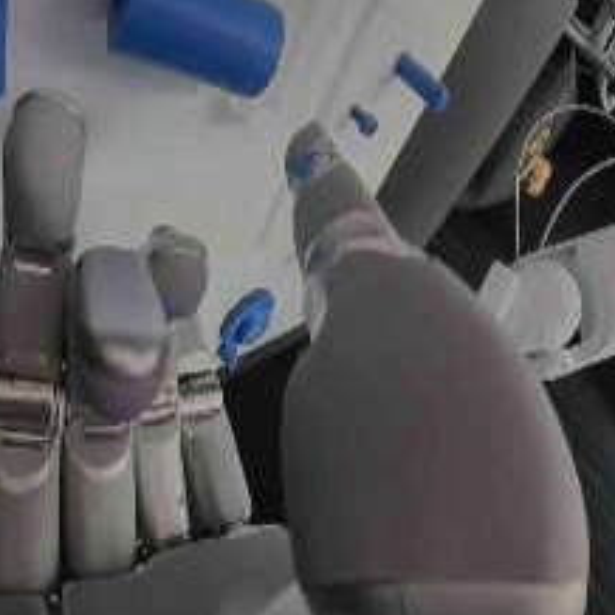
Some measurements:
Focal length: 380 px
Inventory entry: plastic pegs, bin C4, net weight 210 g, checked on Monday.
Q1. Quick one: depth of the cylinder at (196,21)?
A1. It's about 10.2 cm away.

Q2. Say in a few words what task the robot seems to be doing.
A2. Handling small blue parts on a table

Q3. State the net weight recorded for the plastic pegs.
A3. 210 g

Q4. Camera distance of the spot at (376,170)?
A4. I'd say 36.2 cm.

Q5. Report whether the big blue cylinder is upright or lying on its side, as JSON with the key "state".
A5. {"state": "lying on its side"}

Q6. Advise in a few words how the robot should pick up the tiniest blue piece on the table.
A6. Pinch it gently between fingertips

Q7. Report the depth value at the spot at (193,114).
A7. Approximately 16.8 cm.

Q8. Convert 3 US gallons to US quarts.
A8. 12 quarts

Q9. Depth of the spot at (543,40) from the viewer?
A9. Estimated at 49.6 cm.

